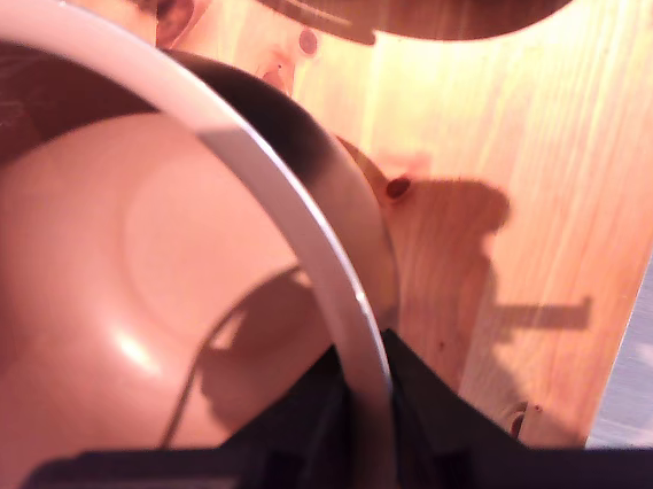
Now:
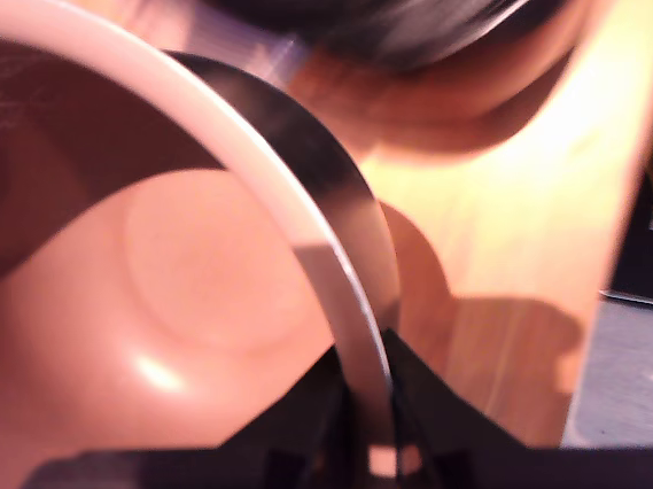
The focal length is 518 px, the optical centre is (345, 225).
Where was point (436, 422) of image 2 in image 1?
on the gripper
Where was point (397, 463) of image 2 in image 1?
moved
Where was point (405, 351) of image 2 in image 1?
on the gripper
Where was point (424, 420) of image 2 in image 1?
on the gripper
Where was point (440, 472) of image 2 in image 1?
on the gripper
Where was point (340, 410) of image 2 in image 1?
on the gripper
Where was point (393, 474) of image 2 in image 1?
moved
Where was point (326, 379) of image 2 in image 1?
on the gripper
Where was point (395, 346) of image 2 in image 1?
on the gripper
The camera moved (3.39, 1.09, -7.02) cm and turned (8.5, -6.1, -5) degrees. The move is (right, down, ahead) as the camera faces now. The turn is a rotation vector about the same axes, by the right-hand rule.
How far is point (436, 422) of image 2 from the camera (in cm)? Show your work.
Same point in image 1: it moves with the camera, so can't triangulate
Depth ≈ 8.6 cm
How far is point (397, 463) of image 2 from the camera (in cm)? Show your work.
Same point in image 1: it moved, so can't triangulate
Depth ≈ 10.3 cm
